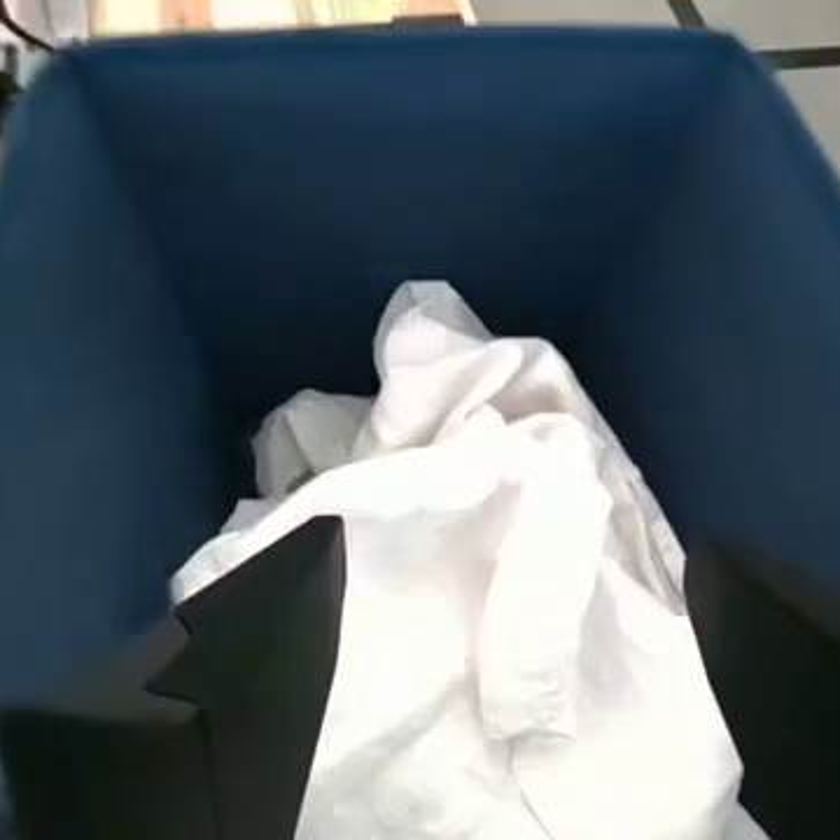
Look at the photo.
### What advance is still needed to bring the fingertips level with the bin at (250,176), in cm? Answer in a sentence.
Measured along the approach axis, the fingertips are short of the bin by 22.5 cm.

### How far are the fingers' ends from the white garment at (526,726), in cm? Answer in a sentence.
The straight-line distance between the gripper tips and the white garment is 17.7 cm.

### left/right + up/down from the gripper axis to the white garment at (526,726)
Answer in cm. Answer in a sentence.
In gripper coordinates, pointing the fingers straight at the white garment at (526,726) calls for a shift of 1.6 cm right and 13.5 cm down.

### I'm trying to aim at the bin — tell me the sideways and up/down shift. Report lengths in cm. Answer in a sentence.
Depth aside, aligning with the bin needs a move of 9.1 cm left and 4.3 cm up.

